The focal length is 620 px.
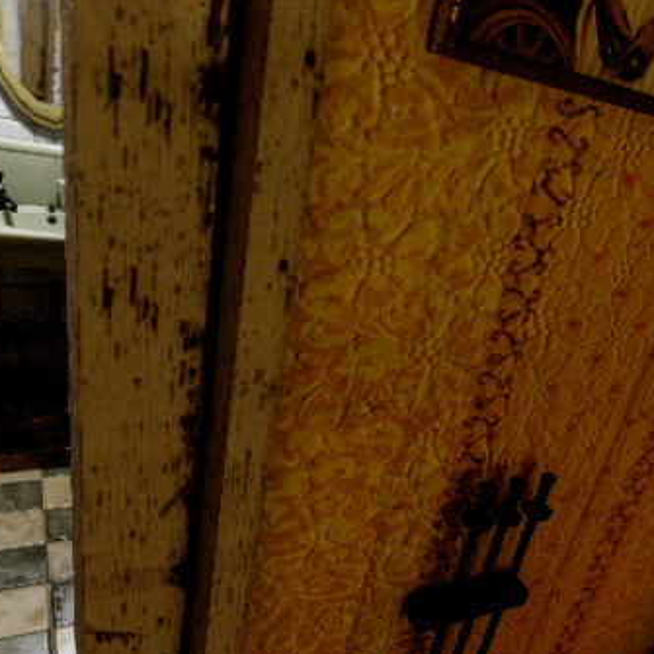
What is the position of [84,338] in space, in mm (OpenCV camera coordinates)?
(-247, 17, 692)

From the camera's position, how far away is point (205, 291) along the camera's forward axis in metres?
0.72

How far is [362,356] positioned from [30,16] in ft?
8.72

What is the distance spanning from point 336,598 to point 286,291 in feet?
1.93

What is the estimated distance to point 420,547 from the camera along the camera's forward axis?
105 cm

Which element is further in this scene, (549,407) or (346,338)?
(549,407)

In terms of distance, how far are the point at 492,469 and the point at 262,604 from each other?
0.44m

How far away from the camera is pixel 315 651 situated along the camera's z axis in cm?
105

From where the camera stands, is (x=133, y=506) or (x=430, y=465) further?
(x=430, y=465)

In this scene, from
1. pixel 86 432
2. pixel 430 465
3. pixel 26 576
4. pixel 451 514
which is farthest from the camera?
pixel 26 576

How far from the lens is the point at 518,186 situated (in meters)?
0.83

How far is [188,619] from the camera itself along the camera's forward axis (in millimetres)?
899

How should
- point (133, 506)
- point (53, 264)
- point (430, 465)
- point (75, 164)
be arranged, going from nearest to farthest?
1. point (75, 164)
2. point (133, 506)
3. point (430, 465)
4. point (53, 264)

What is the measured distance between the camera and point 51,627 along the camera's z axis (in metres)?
2.04

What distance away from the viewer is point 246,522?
2.67 ft

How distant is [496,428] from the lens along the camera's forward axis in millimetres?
1002

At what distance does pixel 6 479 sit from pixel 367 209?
250 centimetres

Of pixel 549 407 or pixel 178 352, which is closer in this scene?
pixel 178 352

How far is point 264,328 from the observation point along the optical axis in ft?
2.35

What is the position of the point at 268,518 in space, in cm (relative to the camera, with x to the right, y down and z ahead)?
(-8, 28, 89)

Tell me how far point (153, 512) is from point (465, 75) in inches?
25.6

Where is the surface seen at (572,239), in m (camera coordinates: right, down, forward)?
(0.36, -0.13, 0.90)

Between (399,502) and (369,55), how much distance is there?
2.10ft
